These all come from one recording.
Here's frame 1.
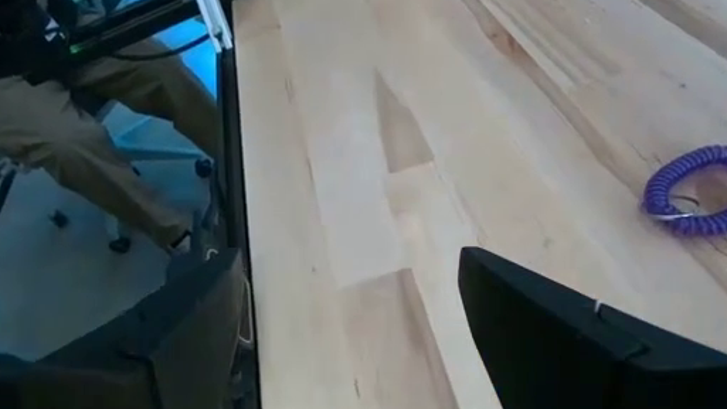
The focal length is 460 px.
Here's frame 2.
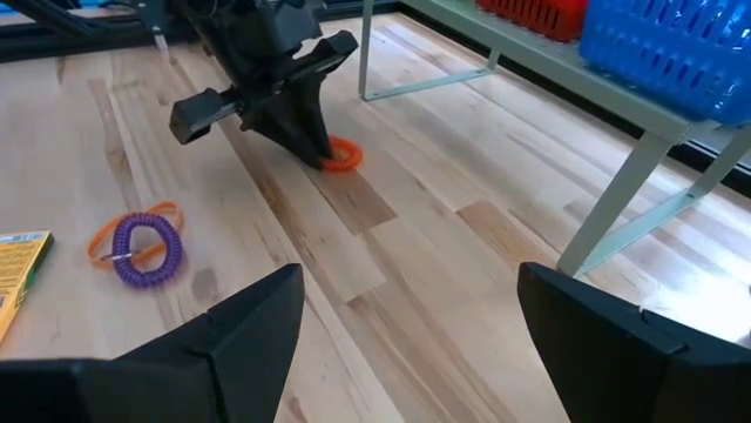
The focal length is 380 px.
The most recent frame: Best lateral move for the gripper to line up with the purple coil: left.
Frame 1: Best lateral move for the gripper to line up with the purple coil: right.
